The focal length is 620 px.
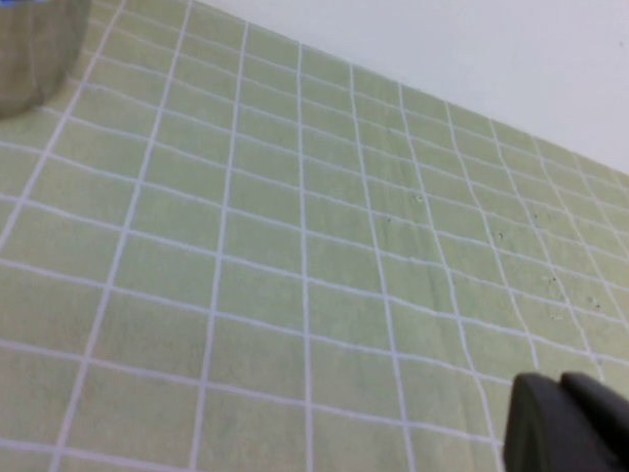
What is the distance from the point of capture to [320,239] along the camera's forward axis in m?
0.369

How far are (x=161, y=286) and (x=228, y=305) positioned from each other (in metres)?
0.033

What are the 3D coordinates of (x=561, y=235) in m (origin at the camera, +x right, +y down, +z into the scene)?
(0.196, 0.000, 0.498)

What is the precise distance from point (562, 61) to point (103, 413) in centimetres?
50.0

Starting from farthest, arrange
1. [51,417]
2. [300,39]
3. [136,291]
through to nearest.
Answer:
1. [300,39]
2. [136,291]
3. [51,417]

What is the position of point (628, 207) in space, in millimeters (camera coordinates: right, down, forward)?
(295, -26, 594)

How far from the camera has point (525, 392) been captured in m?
0.108

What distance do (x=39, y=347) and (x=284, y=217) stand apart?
0.535 feet

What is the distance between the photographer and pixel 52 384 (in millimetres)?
238

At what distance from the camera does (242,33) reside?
0.518 metres

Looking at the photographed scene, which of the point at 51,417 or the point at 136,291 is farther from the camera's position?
the point at 136,291

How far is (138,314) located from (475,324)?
201 mm

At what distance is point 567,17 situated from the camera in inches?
21.33

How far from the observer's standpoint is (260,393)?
274 millimetres

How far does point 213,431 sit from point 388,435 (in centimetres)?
8.4

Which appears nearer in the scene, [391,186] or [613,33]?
[391,186]

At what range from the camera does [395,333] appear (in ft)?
1.107

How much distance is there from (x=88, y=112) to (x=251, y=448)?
220 mm

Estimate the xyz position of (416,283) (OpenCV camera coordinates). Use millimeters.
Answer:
(61, 29, 377)

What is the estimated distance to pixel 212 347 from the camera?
0.920ft

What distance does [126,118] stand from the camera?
37.4 centimetres

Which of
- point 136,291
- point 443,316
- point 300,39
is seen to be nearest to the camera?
point 136,291

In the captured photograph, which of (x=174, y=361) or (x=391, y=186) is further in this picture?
(x=391, y=186)
